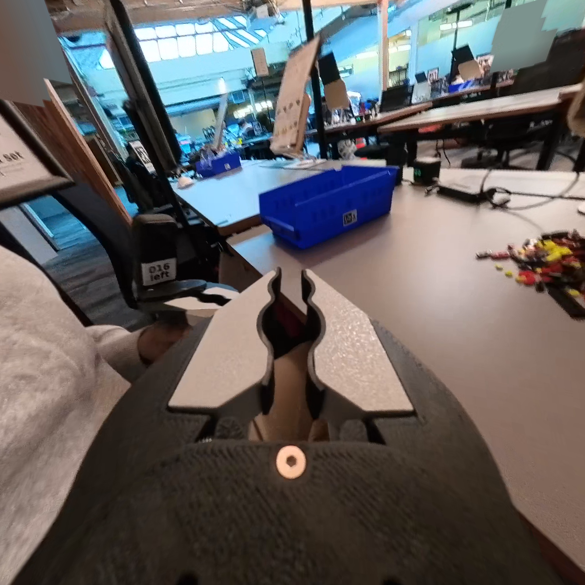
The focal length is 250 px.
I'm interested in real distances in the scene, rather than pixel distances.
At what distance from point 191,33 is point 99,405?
7082 mm

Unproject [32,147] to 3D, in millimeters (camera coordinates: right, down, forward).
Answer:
(-424, -237, 401)

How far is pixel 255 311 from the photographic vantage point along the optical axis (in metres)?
0.10

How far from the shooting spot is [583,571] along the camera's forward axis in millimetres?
141

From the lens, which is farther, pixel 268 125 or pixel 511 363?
pixel 268 125

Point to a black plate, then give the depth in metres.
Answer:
(566, 302), 0.290 metres

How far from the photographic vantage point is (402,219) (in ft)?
1.90

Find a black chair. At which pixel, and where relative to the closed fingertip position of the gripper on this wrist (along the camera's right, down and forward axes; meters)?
(95, 228), offset (-0.661, -0.201, 0.670)

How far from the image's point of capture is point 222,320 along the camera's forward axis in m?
0.09

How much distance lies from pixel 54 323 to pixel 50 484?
13.0 cm

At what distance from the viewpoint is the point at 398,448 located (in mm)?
56

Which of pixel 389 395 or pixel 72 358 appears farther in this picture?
pixel 72 358

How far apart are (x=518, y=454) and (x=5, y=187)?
2.240 ft

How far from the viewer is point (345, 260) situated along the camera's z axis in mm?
483

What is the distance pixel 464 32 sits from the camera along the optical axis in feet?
15.30

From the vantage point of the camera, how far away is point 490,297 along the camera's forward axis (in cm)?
32.6

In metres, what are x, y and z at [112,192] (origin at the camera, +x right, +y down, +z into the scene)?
(-1.106, -0.615, 1.512)

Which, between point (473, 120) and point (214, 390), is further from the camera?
point (473, 120)

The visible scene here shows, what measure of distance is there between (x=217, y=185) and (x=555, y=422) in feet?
5.18
